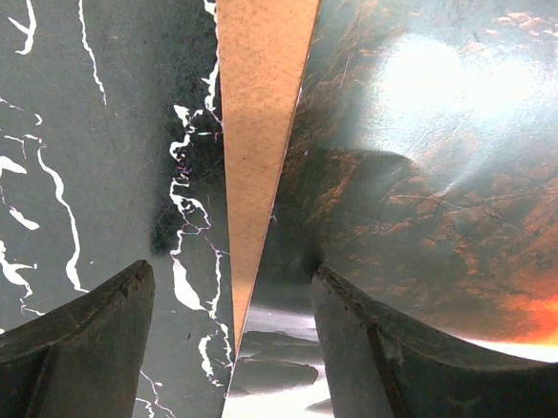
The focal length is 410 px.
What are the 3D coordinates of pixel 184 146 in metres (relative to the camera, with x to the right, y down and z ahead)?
(-0.029, -0.019, 0.126)

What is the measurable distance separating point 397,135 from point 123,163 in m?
0.084

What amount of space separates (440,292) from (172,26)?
128 millimetres

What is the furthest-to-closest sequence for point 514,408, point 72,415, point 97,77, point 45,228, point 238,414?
point 238,414
point 45,228
point 97,77
point 72,415
point 514,408

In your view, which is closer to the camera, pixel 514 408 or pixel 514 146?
pixel 514 408

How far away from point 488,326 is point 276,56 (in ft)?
0.432

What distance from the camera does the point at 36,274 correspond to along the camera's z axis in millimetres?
154

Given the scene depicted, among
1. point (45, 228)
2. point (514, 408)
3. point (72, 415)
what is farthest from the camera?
point (45, 228)

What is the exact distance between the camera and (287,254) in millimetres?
148

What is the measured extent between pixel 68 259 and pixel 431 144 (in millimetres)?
132

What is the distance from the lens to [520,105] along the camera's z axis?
0.121 metres

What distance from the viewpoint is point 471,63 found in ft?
0.377

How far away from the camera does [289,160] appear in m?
0.129

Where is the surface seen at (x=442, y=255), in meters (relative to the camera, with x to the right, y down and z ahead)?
(0.056, 0.016, 0.149)

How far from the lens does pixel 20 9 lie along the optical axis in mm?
104

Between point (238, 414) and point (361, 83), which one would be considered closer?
point (361, 83)

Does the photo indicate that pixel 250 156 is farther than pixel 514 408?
Yes

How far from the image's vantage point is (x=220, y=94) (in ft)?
0.387

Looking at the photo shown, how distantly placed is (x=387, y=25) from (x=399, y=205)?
2.18 inches

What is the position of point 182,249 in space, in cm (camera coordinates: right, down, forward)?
(-3.5, 1.5, 14.7)

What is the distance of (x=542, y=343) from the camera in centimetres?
17.3

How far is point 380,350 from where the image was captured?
0.264ft

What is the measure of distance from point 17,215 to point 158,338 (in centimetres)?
7.6
